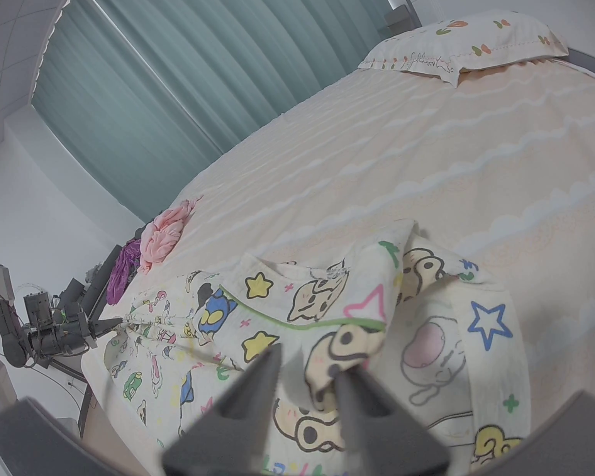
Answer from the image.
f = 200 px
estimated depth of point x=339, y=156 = 281 millimeters
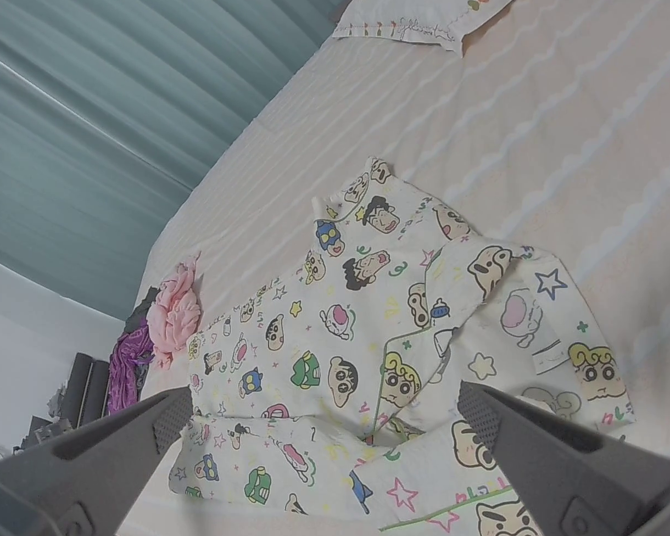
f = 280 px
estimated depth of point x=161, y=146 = 1399 millimeters
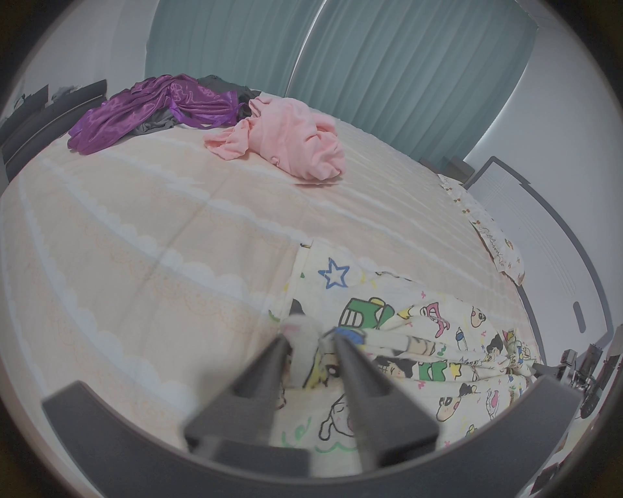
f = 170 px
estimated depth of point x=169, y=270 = 95 millimeters
